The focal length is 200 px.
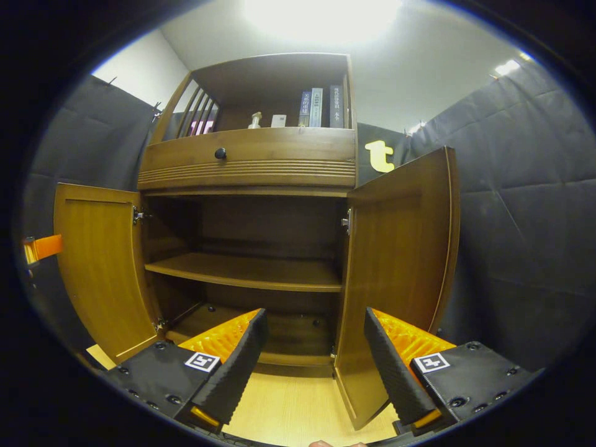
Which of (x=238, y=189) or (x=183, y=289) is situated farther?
(x=183, y=289)

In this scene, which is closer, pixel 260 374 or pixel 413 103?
pixel 260 374

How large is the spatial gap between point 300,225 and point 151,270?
56.1 centimetres

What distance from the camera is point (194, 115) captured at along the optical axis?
0.594 meters

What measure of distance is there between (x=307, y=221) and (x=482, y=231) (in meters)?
0.710

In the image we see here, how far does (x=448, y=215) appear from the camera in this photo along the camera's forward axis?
0.109 metres

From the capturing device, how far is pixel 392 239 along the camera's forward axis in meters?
0.203

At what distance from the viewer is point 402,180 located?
17.6cm

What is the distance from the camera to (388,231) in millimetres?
213

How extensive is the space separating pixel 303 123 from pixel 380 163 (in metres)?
0.735

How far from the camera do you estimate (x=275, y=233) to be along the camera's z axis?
780 millimetres

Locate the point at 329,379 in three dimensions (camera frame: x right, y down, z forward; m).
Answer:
(0.082, 0.567, 0.446)

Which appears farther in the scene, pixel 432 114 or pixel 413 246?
pixel 432 114

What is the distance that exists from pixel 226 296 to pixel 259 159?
72.5 cm

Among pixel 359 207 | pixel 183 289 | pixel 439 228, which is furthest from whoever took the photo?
pixel 183 289

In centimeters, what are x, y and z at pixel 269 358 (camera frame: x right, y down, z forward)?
(-9.9, 45.4, 46.4)

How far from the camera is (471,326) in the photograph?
48.7 centimetres

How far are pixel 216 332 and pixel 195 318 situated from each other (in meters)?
0.742

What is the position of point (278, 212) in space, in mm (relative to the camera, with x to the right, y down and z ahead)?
(-77, -51, 777)

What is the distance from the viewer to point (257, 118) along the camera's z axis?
61.6 centimetres

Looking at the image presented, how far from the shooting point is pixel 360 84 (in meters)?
1.091

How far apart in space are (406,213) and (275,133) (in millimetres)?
341

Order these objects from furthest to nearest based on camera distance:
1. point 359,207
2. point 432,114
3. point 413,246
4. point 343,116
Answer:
point 432,114, point 343,116, point 359,207, point 413,246
